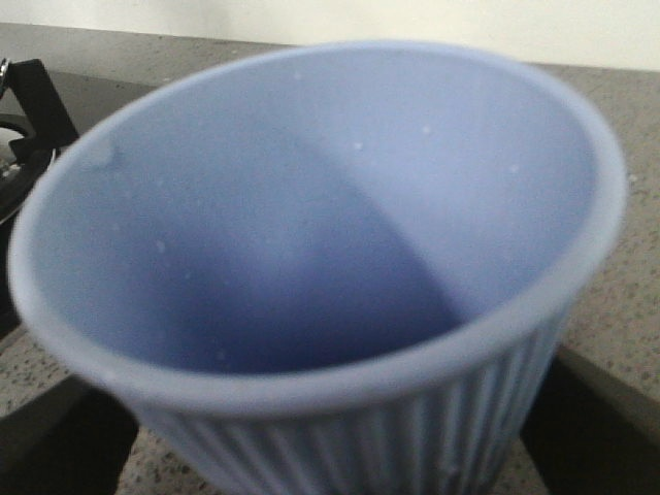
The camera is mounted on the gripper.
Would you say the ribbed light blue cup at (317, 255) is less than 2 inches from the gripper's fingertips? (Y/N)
Y
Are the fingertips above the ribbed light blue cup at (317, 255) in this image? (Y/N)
N
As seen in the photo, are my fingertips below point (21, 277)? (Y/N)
Y
